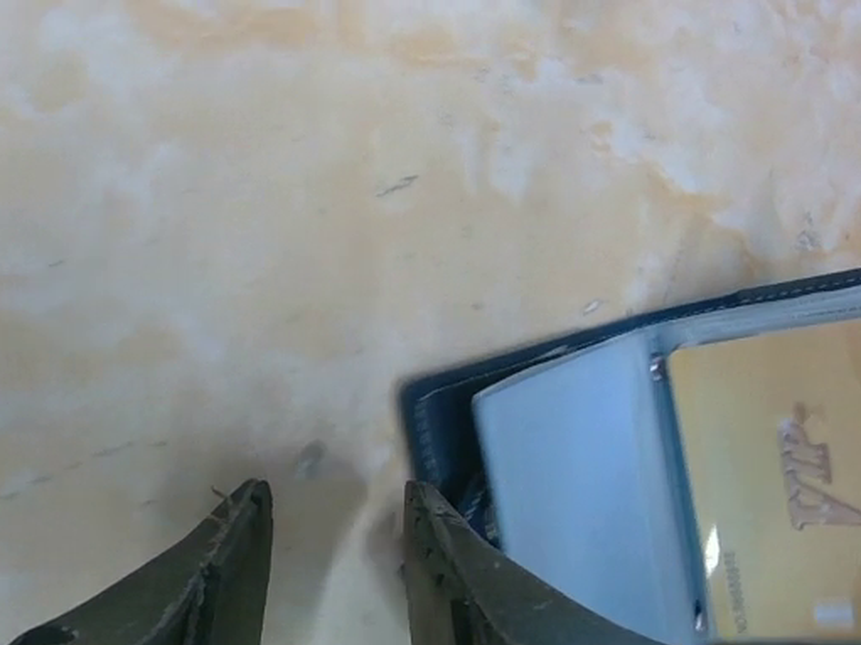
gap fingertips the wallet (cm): 11.1
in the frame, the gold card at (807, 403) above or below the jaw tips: above
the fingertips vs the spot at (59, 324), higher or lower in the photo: lower
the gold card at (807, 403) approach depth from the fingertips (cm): 3.2
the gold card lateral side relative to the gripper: right
